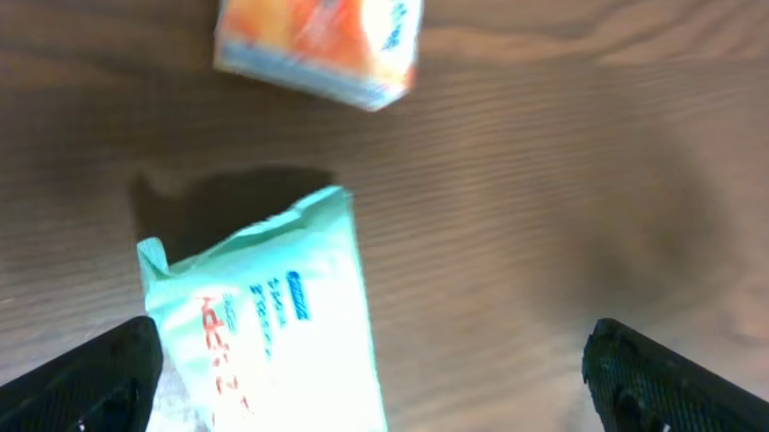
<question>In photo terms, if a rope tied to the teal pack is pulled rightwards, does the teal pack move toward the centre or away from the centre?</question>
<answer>toward the centre</answer>
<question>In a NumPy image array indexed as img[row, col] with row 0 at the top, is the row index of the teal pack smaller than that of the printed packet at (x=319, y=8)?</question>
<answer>no</answer>
